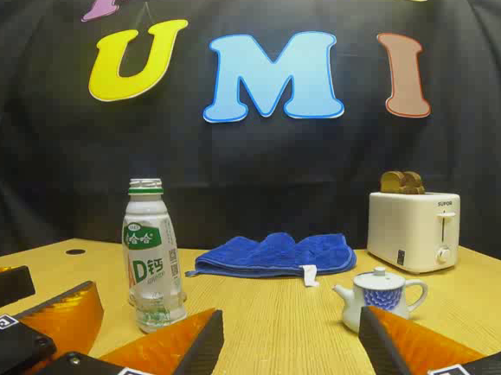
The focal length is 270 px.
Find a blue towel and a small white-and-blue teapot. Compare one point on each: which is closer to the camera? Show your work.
Blue towel: pixel (274, 255), depth ~ 50.8 cm
Small white-and-blue teapot: pixel (381, 296), depth ~ 26.1 cm
Depths: 26.1 < 50.8
Closer: small white-and-blue teapot
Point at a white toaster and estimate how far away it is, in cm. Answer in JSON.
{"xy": [414, 229], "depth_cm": 45.7}
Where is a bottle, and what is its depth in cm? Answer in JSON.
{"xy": [150, 257], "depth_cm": 24.3}
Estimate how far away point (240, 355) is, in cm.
22.9
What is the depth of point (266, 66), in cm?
67.0
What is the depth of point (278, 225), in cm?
69.4
